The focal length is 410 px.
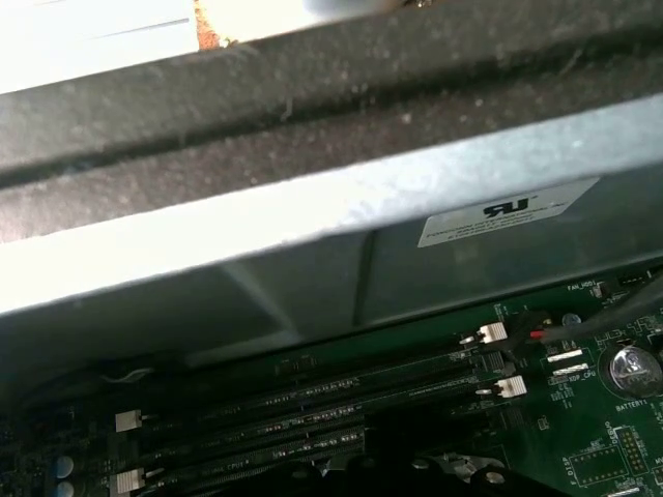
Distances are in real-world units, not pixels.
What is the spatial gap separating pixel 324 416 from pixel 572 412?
10.0cm

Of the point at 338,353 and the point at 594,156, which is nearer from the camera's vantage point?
the point at 594,156

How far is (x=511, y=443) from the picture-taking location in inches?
6.30

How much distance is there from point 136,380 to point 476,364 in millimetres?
135

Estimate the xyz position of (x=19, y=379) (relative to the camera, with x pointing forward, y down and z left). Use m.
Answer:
(0.129, 0.040, 0.100)

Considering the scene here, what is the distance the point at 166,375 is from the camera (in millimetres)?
167

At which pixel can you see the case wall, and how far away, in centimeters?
(312, 207), 3.1 centimeters

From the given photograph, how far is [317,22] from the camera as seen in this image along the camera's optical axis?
0.227 metres

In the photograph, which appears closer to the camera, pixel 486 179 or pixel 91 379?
pixel 486 179

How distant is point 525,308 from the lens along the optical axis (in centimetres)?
17.7

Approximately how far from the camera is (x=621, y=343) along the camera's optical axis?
0.167 meters

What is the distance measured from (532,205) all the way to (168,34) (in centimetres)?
26.7

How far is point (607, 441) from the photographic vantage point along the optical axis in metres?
0.160

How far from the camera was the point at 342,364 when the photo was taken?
0.545 ft

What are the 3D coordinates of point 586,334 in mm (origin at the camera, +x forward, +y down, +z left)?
(165, 33, -104)

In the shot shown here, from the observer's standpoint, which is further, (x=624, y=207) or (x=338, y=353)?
(x=338, y=353)

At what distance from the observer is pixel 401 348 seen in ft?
0.539

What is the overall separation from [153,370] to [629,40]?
6.57 inches
